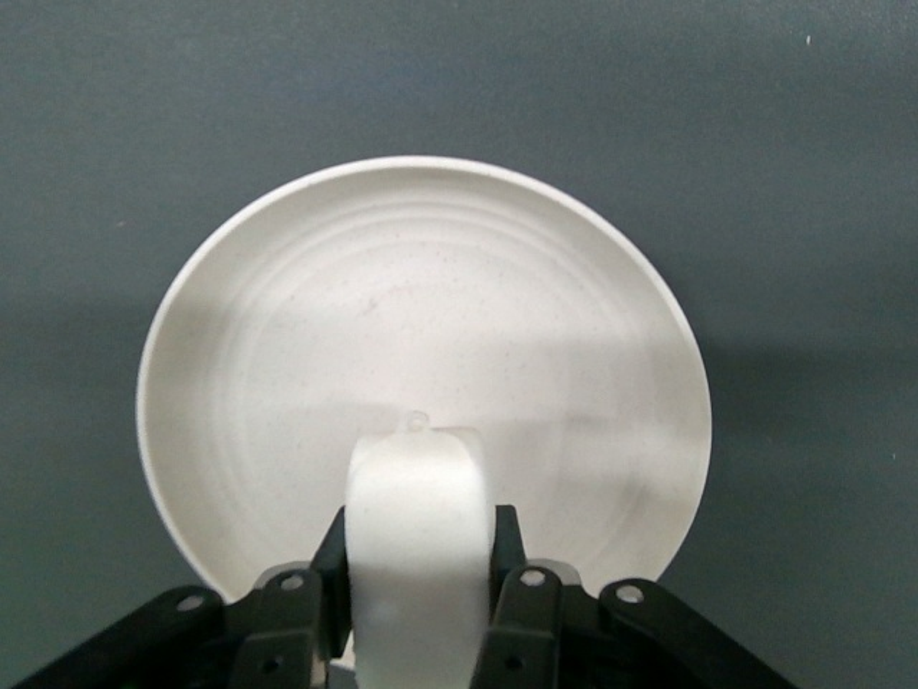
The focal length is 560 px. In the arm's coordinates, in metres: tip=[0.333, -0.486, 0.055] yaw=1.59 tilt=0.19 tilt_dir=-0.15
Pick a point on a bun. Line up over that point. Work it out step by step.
Bun: pixel (416, 553)
Where the gripper would land: (428, 561)
Gap right in the image: about 0.000 m
Gap up in the image: about 0.024 m
Image right, in the arm's axes = (cos(yaw), sin(yaw)) = (cos(1.59), sin(1.59)) = (-0.019, 1.000)
Image up, in the arm's axes = (-sin(yaw), cos(yaw)) = (-1.000, -0.019)
Move = gap right * image right + gap up * image up = 0.000 * (-0.019, 1.000) + 0.024 * (-1.000, -0.019) = (-0.024, 0.000) m
New position = tip + move = (0.333, -0.486) + (-0.024, 0.000) = (0.309, -0.486) m
Distance to move = sqrt((-0.024)^2 + 0.000^2) = 0.024 m
Already lined up (within 0.02 m)? 0.024 >= 0.02, so no
